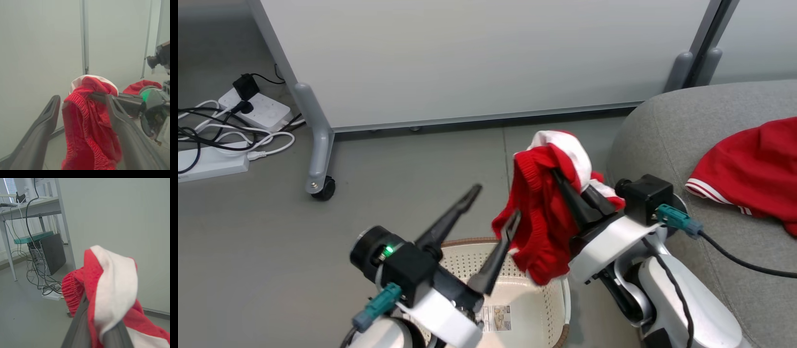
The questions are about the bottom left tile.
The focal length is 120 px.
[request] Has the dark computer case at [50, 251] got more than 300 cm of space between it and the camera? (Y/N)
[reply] N
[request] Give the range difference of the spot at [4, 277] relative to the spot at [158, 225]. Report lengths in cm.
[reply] approximately 128 cm
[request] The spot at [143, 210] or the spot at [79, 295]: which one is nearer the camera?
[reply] the spot at [79, 295]
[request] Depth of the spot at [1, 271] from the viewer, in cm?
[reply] approximately 208 cm
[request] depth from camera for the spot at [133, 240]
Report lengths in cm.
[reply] approximately 60 cm
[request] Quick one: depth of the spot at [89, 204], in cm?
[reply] approximately 65 cm
